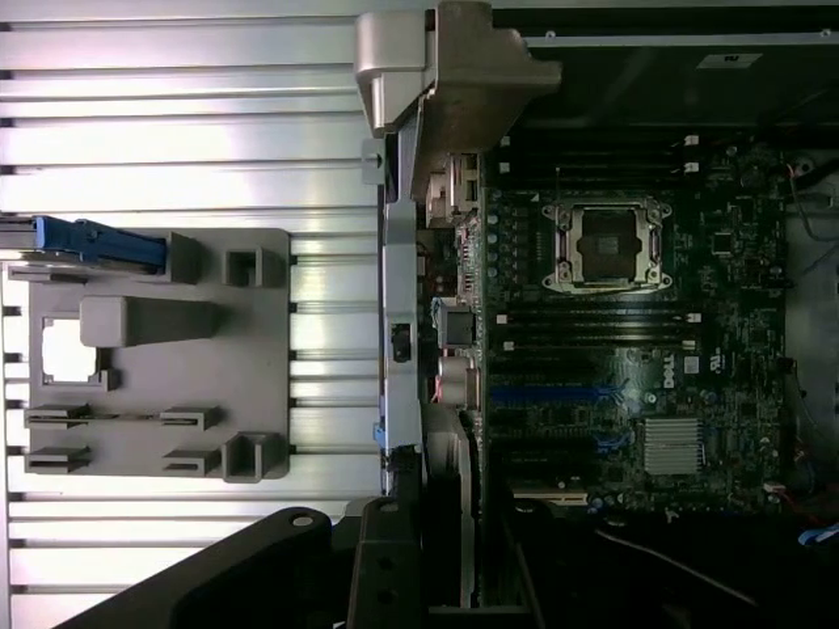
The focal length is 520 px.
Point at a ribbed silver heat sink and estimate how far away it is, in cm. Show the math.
Location: (673, 446)
Edges: (673, 418), (673, 475)
Size in the image = 475 − 418 = 57 px
True size ≈ 4.5 cm
Depth = focal length × true size / size in the image = 520 × 4.5 / 57 = 41.1 cm
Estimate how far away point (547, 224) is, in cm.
40.4
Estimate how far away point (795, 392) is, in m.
0.400
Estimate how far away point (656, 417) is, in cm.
40.6
